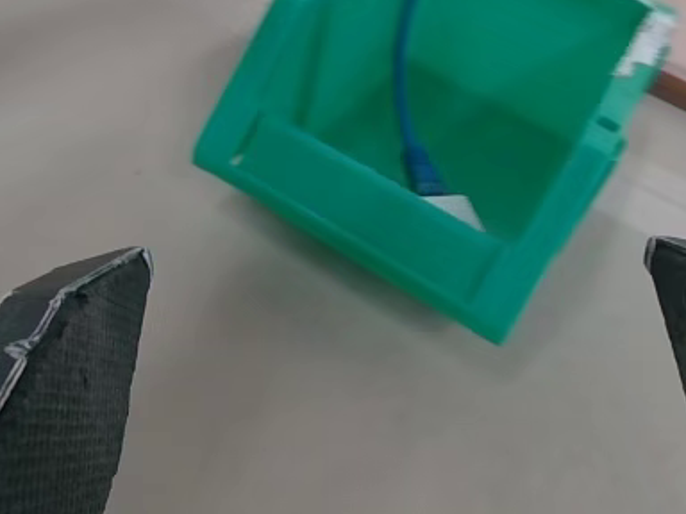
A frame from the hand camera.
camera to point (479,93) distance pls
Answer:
About 330 millimeters.
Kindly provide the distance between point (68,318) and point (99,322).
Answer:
About 9 millimeters.
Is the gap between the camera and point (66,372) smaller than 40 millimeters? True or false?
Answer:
False.
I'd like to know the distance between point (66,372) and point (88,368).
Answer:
About 6 millimeters.
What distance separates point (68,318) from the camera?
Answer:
About 75 millimeters.
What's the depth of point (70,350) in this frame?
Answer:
About 75 millimeters.
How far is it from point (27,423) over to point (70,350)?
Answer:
About 11 millimeters.
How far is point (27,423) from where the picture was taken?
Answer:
About 66 millimeters.
